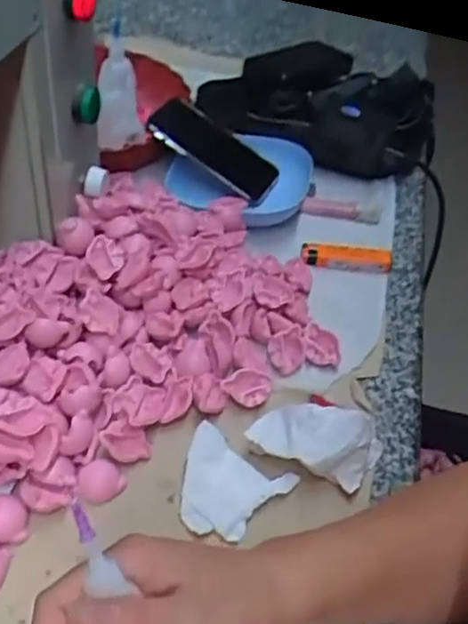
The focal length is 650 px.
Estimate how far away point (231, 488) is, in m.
0.424
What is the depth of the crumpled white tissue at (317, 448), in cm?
43.8
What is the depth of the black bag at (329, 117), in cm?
79.5
